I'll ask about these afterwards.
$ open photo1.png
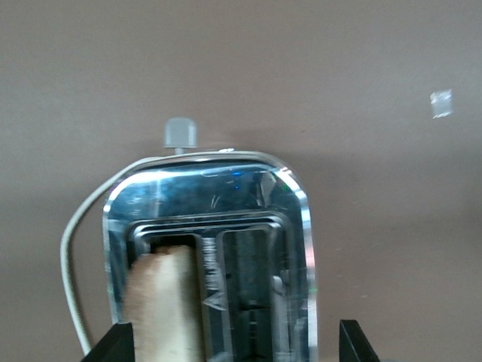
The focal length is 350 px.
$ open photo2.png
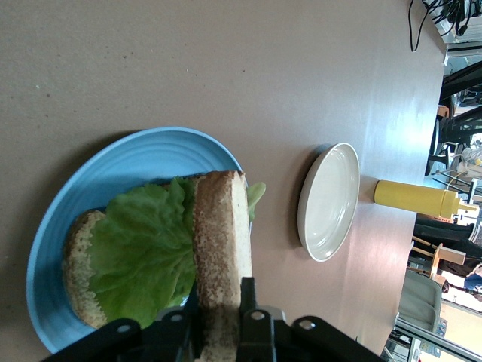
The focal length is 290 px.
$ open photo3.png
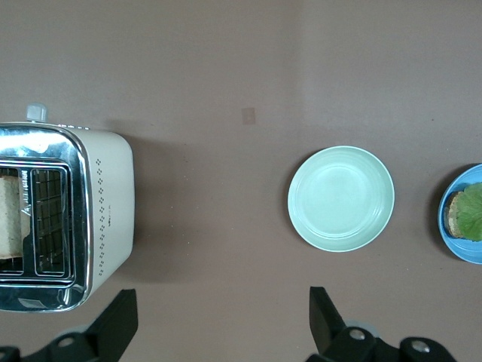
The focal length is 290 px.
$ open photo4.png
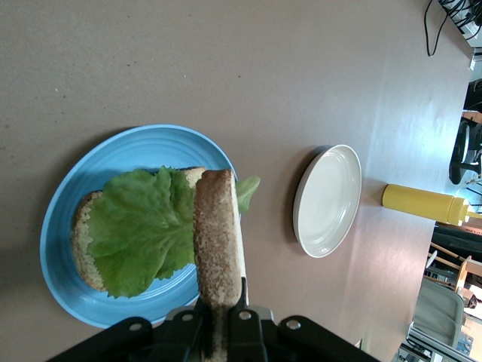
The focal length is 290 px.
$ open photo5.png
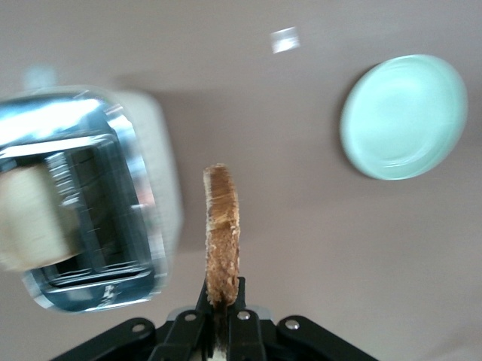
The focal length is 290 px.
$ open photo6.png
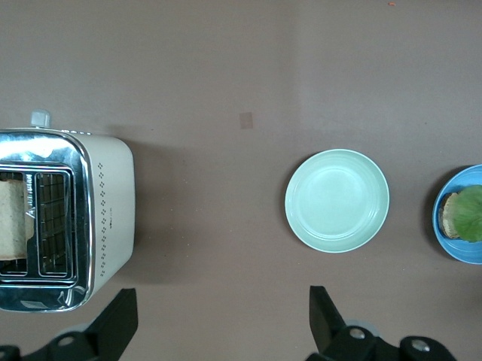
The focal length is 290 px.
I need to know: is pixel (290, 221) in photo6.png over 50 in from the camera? no
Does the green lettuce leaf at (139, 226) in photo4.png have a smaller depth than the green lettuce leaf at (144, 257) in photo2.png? no
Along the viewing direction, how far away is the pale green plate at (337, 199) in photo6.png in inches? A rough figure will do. 22
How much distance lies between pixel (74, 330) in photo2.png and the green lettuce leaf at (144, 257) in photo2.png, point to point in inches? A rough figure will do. 3
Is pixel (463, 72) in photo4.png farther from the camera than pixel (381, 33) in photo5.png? yes
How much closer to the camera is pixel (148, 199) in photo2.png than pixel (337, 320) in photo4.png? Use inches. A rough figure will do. 20
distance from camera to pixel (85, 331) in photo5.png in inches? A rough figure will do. 22
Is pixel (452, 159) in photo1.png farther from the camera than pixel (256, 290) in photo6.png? no
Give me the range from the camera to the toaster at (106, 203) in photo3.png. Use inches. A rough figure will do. 16
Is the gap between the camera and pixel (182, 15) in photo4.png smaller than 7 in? no
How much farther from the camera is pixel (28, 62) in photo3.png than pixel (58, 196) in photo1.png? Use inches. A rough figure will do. 3
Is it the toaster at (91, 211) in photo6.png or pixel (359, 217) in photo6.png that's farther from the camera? pixel (359, 217) in photo6.png
